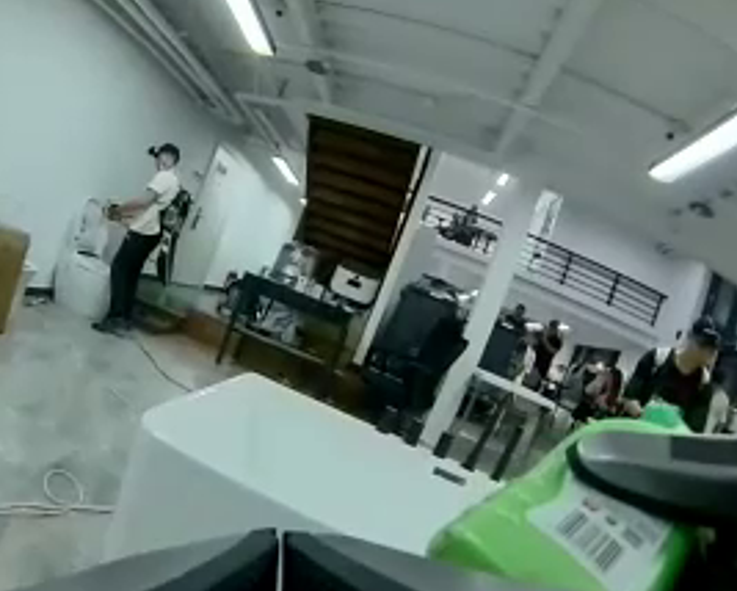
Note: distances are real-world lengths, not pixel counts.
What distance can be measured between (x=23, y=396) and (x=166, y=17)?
356.2 centimetres

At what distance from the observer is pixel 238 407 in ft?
4.034

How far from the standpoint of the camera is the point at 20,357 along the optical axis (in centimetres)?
180.1

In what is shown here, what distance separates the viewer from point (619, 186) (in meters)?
3.985

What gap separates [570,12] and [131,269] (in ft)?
11.964

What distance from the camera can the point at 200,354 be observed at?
358.2 centimetres

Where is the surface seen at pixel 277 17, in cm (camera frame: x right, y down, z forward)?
(-65.1, -229.4, 305.3)

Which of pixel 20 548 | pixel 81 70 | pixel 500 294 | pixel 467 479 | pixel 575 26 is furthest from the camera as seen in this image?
pixel 500 294

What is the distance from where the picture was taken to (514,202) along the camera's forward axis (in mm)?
3989

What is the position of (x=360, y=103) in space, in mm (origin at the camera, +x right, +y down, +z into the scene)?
(-36, -2007, 4227)

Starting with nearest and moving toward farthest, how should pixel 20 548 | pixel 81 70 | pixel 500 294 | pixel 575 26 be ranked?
pixel 20 548 → pixel 575 26 → pixel 81 70 → pixel 500 294

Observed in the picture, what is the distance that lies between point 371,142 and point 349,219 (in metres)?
1.190

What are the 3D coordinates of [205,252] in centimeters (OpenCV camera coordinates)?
(-229.1, -64.0, 560.8)

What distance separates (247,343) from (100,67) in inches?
114.43

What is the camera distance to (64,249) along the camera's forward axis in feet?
10.380

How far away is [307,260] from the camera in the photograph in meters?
5.078

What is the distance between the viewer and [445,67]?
323.3 cm

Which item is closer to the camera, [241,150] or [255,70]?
[255,70]

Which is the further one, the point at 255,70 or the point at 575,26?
the point at 255,70

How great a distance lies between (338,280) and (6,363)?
3680 mm

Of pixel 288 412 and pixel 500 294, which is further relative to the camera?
pixel 500 294

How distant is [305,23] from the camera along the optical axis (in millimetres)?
2813

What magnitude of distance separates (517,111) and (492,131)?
0.735m
